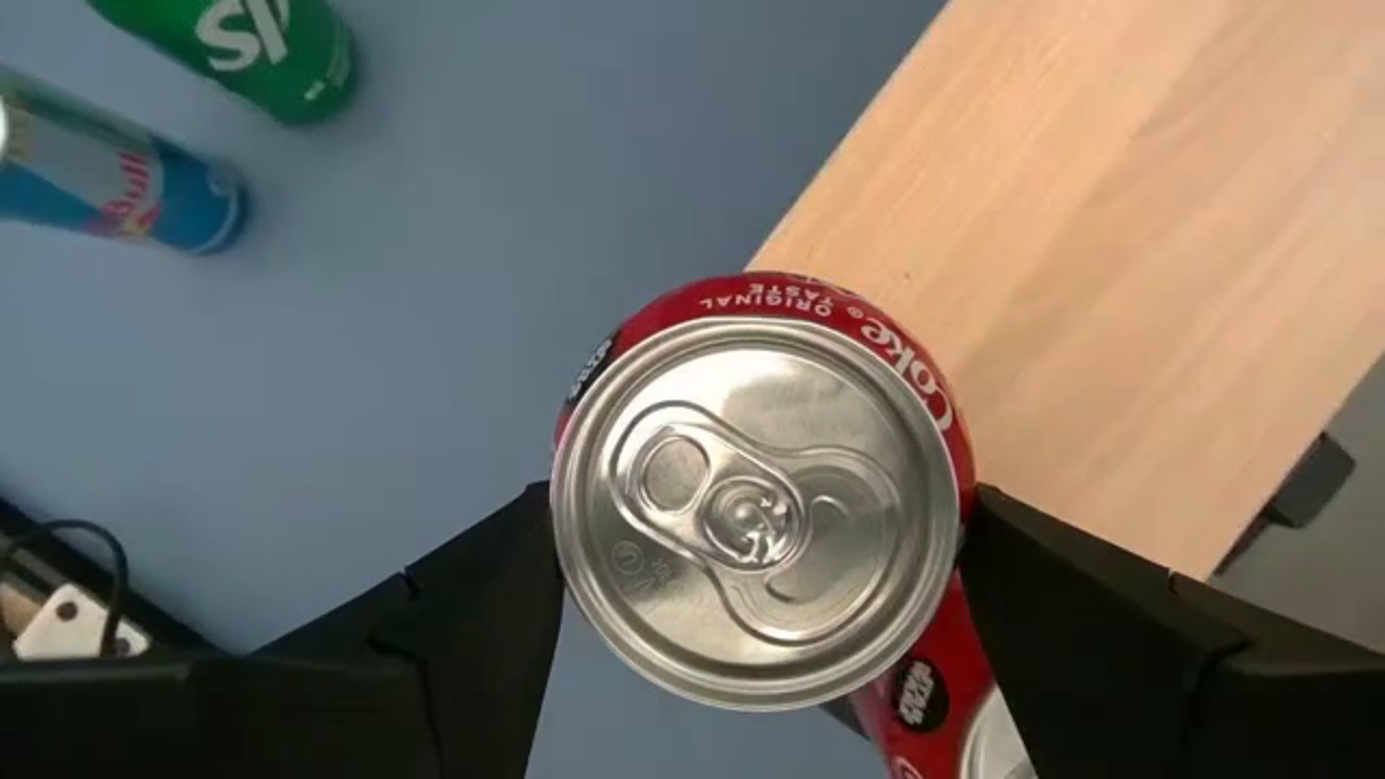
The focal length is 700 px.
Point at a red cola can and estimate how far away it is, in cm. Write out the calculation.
Pixel: (767, 474)
Edge pixels: (761, 273), (761, 708)
Span in pixels = 708 - 273 = 435 px
Actual span ~ 6.4 cm
Distance from the camera = focal length * actual span / span in pixels = 700 * 6.4 / 435 = 10.3 cm
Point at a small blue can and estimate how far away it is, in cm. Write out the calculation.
Pixel: (98, 180)
Edge pixels: (85, 233), (131, 125)
Span in pixels = sqrt((131 - 85)**2 + (233 - 125)**2) = 117 px
Actual span ~ 5.0 cm
Distance from the camera = focal length * actual span / span in pixels = 700 * 5.0 / 117 = 29.9 cm
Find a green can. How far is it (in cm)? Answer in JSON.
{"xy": [271, 46], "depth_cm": 29.4}
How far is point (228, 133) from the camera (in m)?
0.34
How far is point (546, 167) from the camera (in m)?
0.36
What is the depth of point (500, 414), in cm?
37.3
